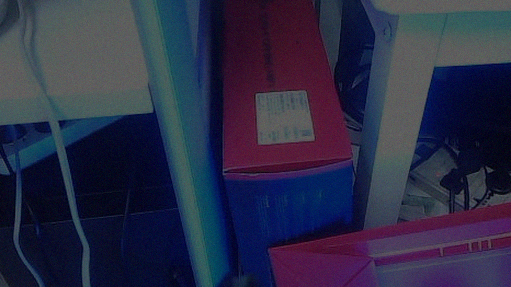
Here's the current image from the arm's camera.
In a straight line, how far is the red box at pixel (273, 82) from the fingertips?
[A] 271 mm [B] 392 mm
B

